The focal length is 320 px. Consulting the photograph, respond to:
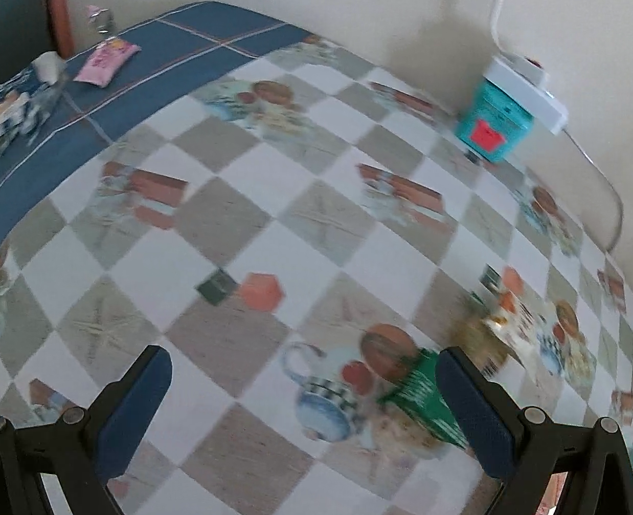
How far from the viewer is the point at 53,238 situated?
19.4 cm

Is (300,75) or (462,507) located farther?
(300,75)

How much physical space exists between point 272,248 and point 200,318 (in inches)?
2.96

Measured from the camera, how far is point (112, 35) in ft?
0.935

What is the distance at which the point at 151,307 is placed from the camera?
194 millimetres

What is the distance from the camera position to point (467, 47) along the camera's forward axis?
0.318m

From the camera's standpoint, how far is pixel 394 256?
0.838 ft

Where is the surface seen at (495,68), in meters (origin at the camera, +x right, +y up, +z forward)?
(0.214, 0.221, 0.276)

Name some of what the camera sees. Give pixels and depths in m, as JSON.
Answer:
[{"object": "pink packet", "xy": [106, 63], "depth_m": 0.269}, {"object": "green packet", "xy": [423, 401], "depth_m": 0.180}]

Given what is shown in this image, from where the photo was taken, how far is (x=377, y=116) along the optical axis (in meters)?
0.341

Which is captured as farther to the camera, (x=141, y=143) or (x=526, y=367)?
(x=141, y=143)

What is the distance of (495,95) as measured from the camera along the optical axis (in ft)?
0.956

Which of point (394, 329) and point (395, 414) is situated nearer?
point (395, 414)

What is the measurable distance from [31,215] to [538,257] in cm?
52.8

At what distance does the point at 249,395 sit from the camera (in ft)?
0.605

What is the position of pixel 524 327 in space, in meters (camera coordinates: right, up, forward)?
(0.165, -0.055, 0.205)

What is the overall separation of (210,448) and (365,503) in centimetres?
11.1

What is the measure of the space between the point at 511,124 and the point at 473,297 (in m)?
0.216
